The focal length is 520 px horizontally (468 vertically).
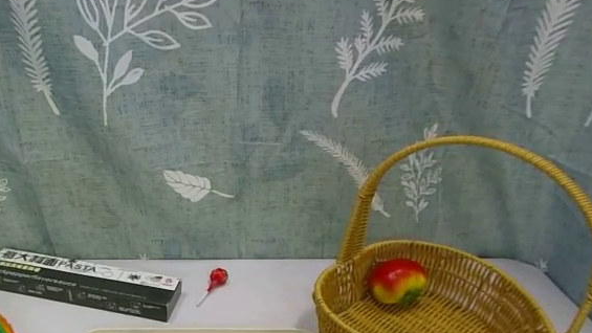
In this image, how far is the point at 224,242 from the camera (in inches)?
30.32

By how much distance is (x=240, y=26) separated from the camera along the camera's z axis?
0.630m

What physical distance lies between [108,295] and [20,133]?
0.262 meters

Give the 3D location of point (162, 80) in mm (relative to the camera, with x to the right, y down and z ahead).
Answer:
(-163, -118, 639)

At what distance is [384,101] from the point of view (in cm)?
70.6

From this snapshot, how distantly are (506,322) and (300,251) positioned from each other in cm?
29.2

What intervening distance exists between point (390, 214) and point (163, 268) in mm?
342

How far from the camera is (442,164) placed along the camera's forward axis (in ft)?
2.630

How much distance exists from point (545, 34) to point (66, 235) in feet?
2.212

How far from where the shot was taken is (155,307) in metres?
0.634

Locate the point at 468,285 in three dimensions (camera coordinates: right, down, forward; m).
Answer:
(0.226, 0.177, 0.735)

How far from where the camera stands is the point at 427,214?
0.819 m

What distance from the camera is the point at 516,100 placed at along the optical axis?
28.42 inches

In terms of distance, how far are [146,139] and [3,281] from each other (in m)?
0.302

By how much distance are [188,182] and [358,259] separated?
10.02 inches

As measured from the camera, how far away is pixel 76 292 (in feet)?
2.105

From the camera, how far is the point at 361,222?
26.51 inches

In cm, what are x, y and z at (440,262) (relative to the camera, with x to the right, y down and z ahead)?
(19.3, 14.7, 74.7)
